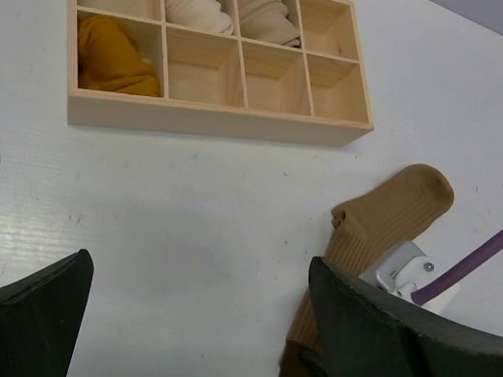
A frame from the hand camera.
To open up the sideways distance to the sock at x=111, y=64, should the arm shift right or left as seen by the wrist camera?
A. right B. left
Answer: A.
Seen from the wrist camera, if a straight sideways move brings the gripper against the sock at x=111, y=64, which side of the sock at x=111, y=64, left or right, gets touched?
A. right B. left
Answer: A.
